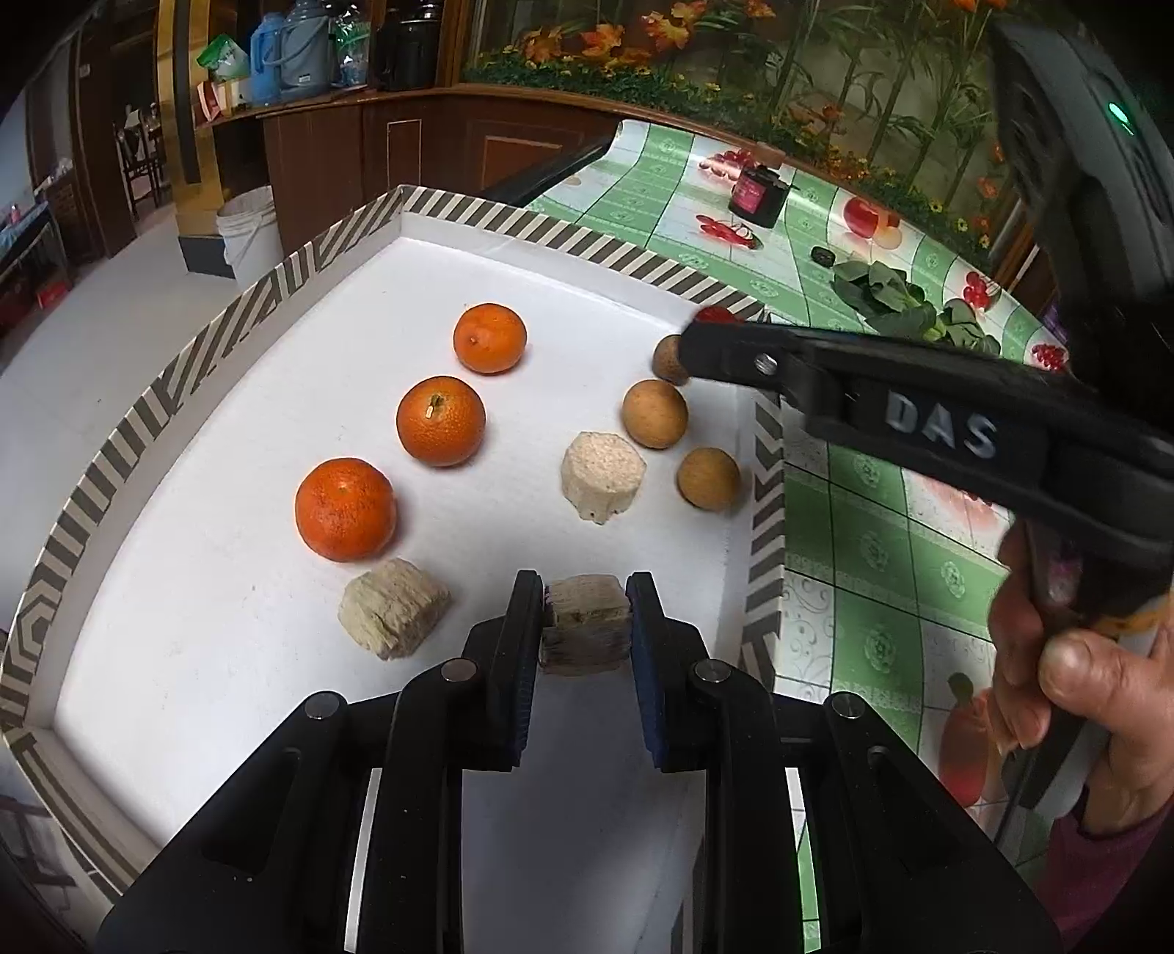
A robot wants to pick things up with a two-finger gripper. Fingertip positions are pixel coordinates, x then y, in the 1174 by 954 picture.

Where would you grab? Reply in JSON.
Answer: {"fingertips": [[279, 559], [423, 488]]}

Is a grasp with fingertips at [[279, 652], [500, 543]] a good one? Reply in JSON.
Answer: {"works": true}

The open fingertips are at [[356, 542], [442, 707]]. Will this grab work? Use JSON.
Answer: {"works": false, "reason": "blocked"}

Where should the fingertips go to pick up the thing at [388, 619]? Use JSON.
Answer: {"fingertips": [[360, 704], [431, 538]]}

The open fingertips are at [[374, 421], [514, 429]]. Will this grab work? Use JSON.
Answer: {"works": true}

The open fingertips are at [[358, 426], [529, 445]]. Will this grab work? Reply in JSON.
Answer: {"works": true}

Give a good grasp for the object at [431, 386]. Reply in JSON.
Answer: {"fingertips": [[371, 424], [515, 450]]}

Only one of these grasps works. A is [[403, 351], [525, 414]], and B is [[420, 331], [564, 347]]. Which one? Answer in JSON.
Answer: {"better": "B", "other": "slips"}

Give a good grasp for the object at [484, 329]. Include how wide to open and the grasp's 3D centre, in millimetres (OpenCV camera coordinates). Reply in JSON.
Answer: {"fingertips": [[434, 325], [553, 379]], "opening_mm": 63, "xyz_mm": [-40, -57, 189]}

